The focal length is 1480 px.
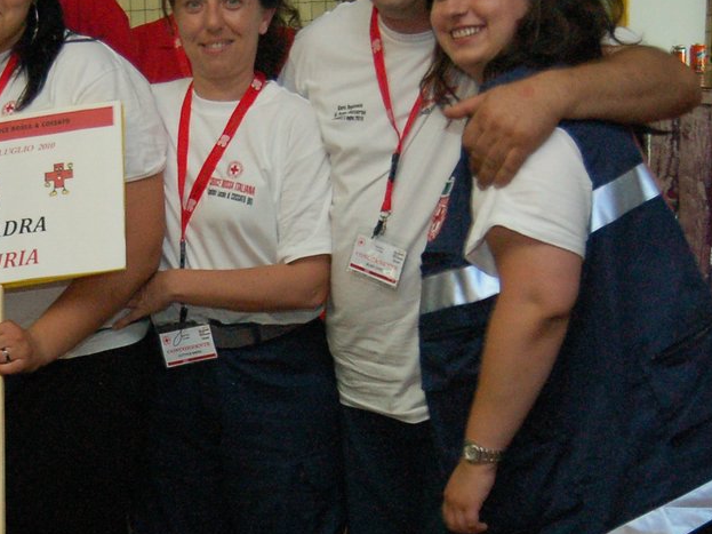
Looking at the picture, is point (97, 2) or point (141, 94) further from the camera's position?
point (97, 2)

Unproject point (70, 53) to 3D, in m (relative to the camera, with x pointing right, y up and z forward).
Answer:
(-0.51, 0.39, 2.66)

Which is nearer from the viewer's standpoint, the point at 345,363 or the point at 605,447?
the point at 605,447

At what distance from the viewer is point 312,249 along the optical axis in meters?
2.67

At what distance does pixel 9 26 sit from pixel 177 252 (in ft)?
1.66

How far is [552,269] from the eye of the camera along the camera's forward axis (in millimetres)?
2197

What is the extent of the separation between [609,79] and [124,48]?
1276 mm

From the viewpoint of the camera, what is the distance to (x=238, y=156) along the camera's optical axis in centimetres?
271

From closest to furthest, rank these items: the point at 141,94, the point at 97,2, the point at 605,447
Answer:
the point at 605,447 → the point at 141,94 → the point at 97,2

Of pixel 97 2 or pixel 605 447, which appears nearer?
pixel 605 447

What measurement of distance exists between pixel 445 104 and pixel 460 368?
0.49 m

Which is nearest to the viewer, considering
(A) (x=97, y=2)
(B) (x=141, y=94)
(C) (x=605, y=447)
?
(C) (x=605, y=447)

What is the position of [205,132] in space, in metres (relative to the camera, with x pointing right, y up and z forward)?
(-0.28, 0.25, 2.74)

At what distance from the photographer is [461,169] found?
7.78ft

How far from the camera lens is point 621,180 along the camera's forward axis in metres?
2.29

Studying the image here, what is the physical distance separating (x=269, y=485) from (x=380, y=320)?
37cm

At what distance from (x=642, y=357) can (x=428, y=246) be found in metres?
0.37

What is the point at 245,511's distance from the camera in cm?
274

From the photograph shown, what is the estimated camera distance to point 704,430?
7.55 ft

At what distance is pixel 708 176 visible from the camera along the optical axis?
21.0 ft

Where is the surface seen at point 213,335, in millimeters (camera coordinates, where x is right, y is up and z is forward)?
(-262, -125, 2710)

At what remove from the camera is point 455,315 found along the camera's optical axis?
2347mm

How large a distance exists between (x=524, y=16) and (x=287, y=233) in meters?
0.59
